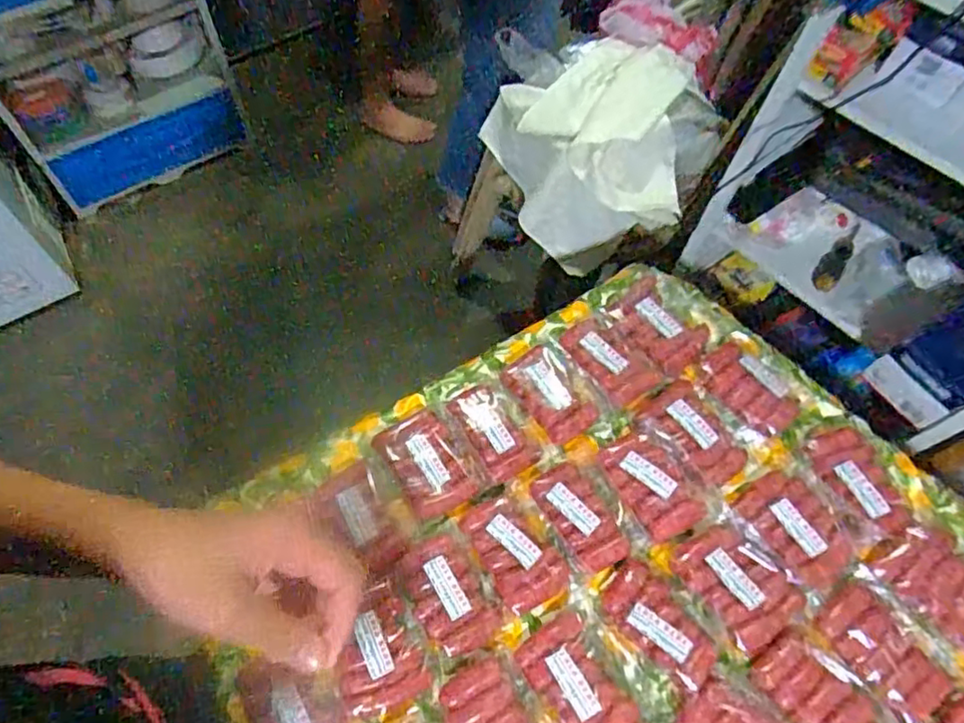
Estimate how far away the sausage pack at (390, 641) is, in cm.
72.4
